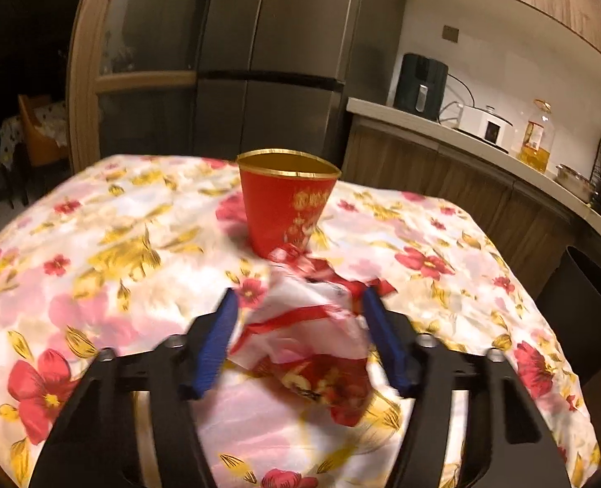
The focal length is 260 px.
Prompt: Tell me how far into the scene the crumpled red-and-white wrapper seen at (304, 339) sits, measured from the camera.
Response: It's 103 millimetres away.

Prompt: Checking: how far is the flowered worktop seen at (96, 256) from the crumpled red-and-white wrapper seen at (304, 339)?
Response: Estimated: 193 millimetres.

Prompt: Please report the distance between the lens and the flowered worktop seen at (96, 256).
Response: Maybe 168 millimetres.

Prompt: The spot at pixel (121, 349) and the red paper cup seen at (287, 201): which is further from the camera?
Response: That would be the red paper cup seen at (287, 201).

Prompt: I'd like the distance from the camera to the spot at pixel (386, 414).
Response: Its depth is about 121 millimetres.

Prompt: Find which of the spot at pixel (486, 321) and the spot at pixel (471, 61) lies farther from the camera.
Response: The spot at pixel (471, 61) is further.

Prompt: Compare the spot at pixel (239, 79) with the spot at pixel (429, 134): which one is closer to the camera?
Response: It looks like the spot at pixel (429, 134) is nearer.

